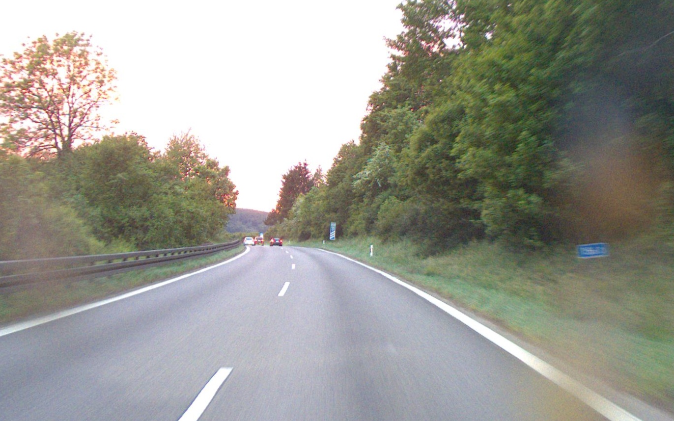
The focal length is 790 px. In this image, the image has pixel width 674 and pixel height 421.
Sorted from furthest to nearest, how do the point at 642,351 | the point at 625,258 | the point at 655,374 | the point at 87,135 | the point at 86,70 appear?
the point at 86,70, the point at 87,135, the point at 625,258, the point at 642,351, the point at 655,374

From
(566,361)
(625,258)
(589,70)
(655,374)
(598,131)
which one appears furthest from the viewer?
(598,131)

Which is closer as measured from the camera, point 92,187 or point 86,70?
point 92,187

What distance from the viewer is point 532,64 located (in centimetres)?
2447

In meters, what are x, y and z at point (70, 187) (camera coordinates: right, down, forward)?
(-18.68, -1.50, 56.48)

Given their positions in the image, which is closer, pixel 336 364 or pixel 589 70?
pixel 336 364

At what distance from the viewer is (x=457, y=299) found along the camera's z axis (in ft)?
64.1

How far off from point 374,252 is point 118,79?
1124 inches

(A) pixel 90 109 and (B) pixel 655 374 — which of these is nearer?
(B) pixel 655 374

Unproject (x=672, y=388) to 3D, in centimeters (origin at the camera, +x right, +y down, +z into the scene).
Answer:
(326, 165, 755)

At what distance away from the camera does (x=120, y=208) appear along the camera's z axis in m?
56.0

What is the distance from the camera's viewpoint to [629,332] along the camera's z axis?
410 inches

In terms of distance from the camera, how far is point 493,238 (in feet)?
112

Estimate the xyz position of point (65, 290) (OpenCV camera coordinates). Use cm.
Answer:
(-616, 174, 1815)

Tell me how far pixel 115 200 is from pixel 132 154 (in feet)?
12.7

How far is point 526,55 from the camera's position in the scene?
2425 cm

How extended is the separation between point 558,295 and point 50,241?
29.1 meters

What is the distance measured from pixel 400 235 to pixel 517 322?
45.9 meters

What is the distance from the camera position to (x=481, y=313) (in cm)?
1610

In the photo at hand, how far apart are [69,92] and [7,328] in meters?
55.7

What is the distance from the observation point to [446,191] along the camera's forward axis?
4113cm

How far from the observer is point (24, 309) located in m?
15.0

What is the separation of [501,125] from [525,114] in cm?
80
